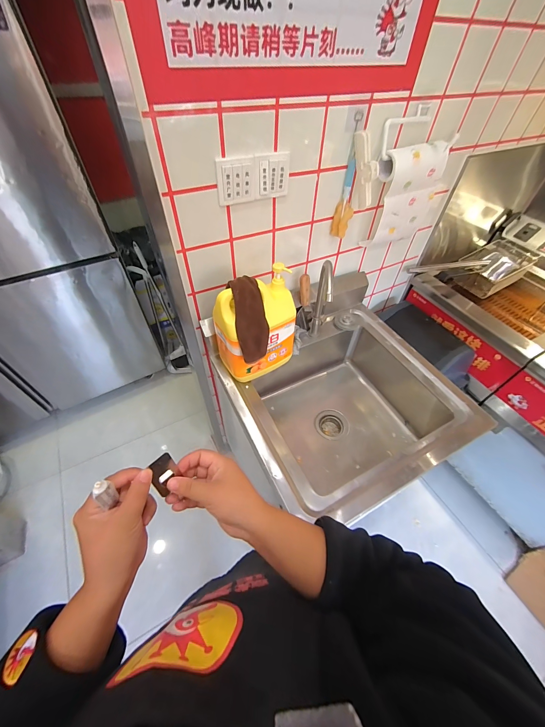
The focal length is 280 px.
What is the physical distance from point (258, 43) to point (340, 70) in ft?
0.599

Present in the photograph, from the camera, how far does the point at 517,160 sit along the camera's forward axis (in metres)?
1.189

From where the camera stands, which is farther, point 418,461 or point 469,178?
point 469,178

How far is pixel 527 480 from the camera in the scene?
3.533 feet

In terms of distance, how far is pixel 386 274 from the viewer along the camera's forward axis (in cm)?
110.4

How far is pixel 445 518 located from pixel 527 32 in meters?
1.632

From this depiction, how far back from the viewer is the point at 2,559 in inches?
43.10

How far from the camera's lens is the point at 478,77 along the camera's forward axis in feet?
2.289

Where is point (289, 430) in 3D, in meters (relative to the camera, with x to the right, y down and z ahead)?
(0.058, 0.233, 0.961)

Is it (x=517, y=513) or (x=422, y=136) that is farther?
(x=517, y=513)

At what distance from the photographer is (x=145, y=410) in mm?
1602

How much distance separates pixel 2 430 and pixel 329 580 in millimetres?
1817

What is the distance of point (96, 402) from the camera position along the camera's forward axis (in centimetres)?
158.5

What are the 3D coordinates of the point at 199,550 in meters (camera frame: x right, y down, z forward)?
(-0.341, 0.874, 1.301)

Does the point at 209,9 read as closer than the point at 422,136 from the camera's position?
Yes

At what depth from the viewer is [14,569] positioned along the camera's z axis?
45.95 inches

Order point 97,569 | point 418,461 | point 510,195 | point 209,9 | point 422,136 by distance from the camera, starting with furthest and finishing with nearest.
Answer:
point 510,195 > point 422,136 > point 418,461 > point 209,9 > point 97,569

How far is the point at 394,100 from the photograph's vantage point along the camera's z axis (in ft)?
2.088

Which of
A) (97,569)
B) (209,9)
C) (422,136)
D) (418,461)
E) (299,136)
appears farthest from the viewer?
(422,136)

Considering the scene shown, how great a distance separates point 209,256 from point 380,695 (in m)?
0.731

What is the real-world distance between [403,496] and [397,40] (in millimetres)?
1548

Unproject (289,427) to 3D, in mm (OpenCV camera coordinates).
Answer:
(59, 225, 969)

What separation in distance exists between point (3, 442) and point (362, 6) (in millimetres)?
2058
